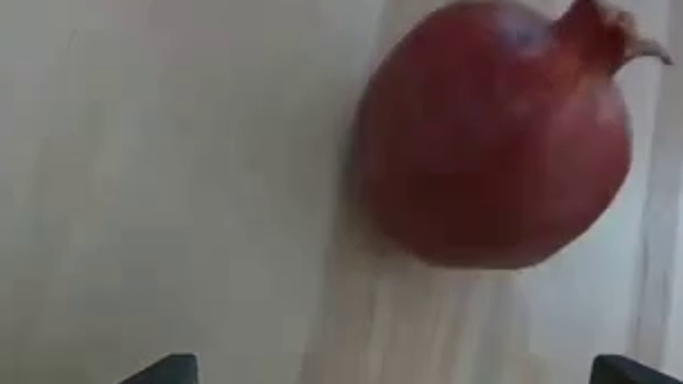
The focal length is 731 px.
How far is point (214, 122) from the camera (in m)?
0.13
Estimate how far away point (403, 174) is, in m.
0.12
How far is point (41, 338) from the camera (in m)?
0.11
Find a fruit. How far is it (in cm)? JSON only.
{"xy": [495, 129], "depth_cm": 11.2}
